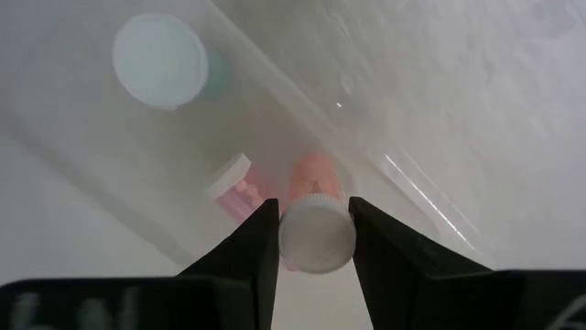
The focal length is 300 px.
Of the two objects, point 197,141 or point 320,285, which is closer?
point 197,141

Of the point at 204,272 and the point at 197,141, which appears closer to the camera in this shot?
the point at 204,272

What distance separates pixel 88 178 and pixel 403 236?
0.164 metres

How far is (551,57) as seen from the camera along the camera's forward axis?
15.4cm

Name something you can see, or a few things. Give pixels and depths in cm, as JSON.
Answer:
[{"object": "pink medicine bottle", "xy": [316, 233], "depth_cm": 9.6}, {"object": "round white cap", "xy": [160, 59], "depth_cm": 9.0}]

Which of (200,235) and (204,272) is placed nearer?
(204,272)

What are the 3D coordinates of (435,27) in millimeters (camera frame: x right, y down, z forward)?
(72, -69, 149)

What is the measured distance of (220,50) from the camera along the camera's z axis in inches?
5.88

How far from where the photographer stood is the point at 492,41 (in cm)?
15.2

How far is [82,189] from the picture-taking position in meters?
0.163

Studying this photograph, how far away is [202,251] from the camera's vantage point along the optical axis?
173 mm

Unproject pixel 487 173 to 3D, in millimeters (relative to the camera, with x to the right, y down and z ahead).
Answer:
(110, 6, 167)

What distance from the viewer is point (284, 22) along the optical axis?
0.483ft

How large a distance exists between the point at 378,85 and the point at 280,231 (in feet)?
0.325

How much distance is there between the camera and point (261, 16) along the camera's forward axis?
146 millimetres

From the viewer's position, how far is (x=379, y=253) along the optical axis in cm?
7.7

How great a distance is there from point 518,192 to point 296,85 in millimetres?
140

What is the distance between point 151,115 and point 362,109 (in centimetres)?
11.0
